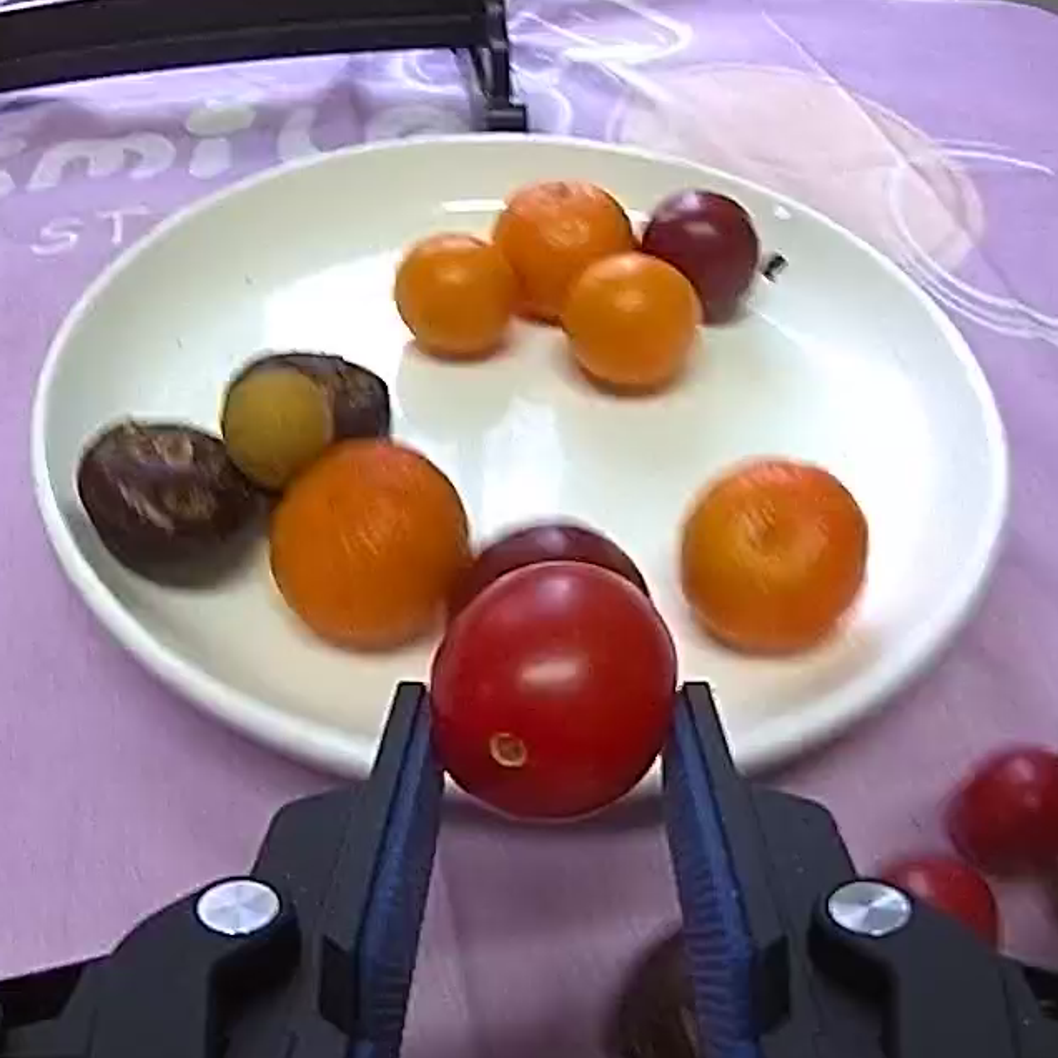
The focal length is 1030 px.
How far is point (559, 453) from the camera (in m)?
0.277
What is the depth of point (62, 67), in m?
0.400
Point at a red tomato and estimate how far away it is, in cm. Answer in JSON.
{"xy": [1017, 809], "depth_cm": 18.8}
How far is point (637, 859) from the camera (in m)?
0.198
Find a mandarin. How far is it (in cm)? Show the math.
Location: (776, 551)
Edges: (774, 458), (774, 657)
Apparent size = 657 − 458 = 199 px
True size ≈ 4.4 cm
Distance = focal length × true size ÷ apparent size = 1030 × 4.4 ÷ 199 = 22.8 cm
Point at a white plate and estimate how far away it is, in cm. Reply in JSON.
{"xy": [165, 318], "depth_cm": 29.0}
